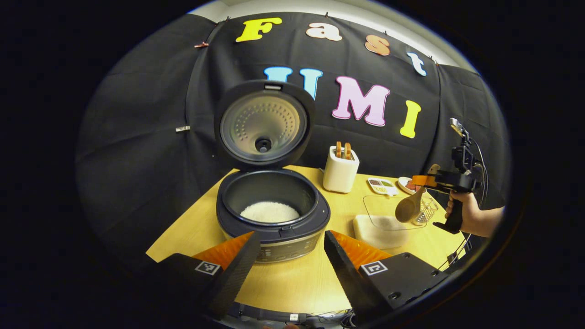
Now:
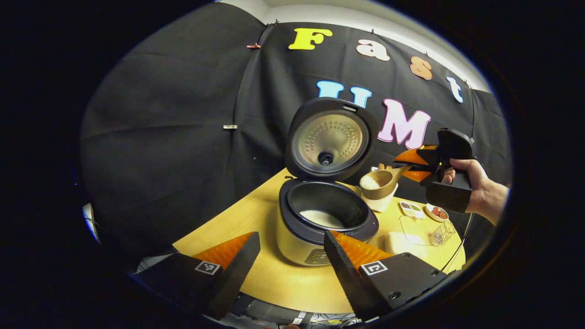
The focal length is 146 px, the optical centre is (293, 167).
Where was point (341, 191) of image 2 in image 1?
[287, 177]
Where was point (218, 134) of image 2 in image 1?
[172, 138]
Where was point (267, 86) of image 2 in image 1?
[214, 81]
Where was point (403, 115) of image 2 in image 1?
[359, 91]
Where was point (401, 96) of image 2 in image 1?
[356, 72]
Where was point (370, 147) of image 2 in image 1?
[311, 125]
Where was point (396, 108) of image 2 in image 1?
[350, 85]
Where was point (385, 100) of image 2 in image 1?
[338, 78]
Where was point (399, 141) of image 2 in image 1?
[358, 117]
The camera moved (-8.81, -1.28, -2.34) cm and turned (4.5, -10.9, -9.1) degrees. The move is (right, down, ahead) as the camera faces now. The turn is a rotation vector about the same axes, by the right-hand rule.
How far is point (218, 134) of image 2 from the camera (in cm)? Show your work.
Match in image 1: (172, 138)
Lens distortion: too large to triangulate
Depth ≈ 79.8 cm
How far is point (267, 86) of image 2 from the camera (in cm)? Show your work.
Match in image 1: (214, 81)
Lens distortion: too large to triangulate
Depth ≈ 82.9 cm
